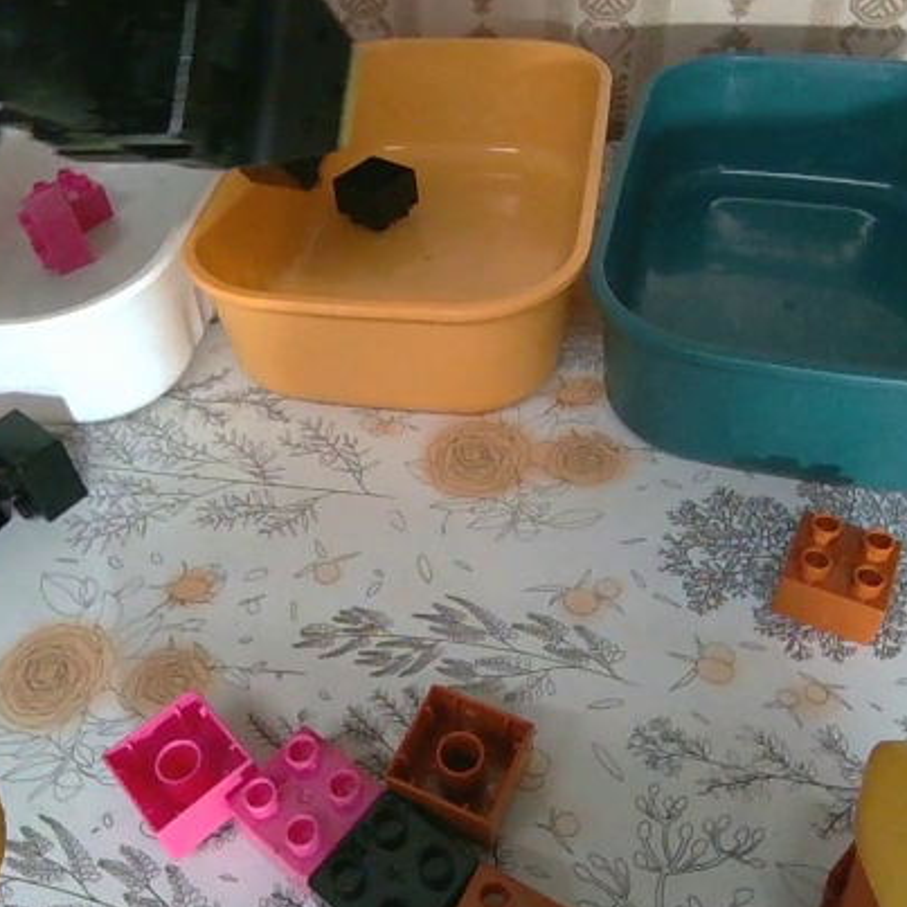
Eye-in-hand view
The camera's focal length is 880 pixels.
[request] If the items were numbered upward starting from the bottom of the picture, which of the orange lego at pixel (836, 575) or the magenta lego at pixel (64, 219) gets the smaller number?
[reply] the orange lego
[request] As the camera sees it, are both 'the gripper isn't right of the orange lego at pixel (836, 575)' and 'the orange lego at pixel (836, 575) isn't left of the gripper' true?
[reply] yes
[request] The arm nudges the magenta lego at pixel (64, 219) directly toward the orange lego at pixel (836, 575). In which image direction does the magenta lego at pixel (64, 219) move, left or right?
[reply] right
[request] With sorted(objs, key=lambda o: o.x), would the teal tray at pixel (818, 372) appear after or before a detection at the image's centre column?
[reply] after
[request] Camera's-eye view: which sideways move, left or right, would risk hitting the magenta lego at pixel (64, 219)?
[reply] left
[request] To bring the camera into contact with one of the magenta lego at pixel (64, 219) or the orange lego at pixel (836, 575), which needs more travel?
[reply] the magenta lego
